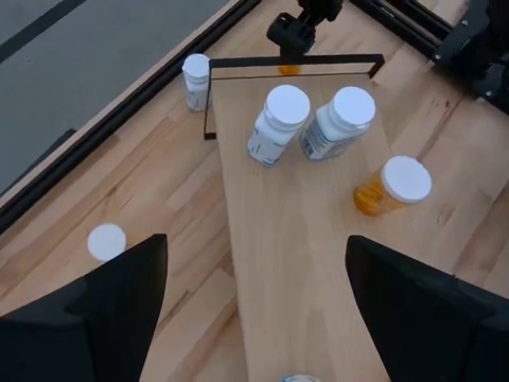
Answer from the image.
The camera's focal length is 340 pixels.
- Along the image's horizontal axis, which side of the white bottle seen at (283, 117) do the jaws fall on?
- Left
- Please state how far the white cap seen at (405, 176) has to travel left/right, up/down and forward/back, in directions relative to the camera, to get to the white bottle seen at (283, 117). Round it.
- Left by 0.11 meters, up by 0.05 meters and back by 0.01 meters
